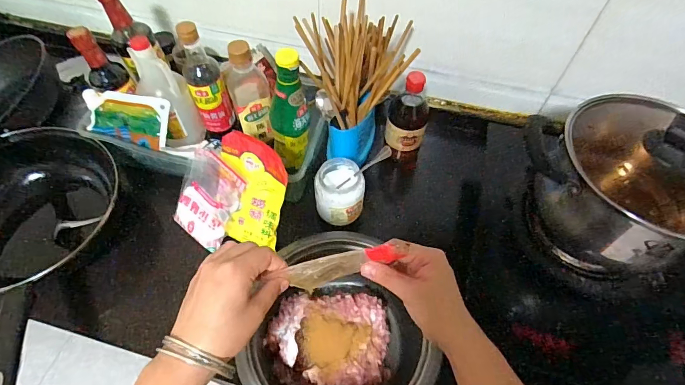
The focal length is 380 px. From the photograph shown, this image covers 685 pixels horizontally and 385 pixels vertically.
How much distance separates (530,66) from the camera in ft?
2.357

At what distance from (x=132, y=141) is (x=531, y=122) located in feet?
2.246

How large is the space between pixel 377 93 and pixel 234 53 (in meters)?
0.229

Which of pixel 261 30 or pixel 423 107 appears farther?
pixel 261 30

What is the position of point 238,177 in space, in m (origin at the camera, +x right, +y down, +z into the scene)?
(-0.164, -0.023, 0.602)

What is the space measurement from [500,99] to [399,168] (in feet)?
0.830

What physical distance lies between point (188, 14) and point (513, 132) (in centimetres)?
75.3

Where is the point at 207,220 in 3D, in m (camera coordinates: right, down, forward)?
(-0.228, 0.048, 0.647)

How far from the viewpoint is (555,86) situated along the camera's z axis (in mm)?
705

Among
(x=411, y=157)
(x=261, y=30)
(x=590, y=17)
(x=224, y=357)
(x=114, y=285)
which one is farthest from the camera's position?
(x=261, y=30)

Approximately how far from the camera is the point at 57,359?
4.251 feet

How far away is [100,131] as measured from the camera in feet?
2.239

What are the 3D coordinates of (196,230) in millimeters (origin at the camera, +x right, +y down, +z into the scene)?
(-248, 65, 652)

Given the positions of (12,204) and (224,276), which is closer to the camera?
(224,276)

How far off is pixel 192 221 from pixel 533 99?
2.231ft

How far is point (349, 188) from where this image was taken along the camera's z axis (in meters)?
0.615

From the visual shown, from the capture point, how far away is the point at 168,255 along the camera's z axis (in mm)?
754

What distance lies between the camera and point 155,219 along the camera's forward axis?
75.0 cm

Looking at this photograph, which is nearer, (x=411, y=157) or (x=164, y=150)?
(x=164, y=150)

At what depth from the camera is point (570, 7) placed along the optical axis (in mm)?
618

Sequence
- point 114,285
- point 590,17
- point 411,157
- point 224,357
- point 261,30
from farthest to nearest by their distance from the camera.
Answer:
point 261,30 → point 411,157 → point 114,285 → point 590,17 → point 224,357

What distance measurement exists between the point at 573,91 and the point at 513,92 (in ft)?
0.347

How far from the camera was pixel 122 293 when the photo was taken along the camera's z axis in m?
0.673
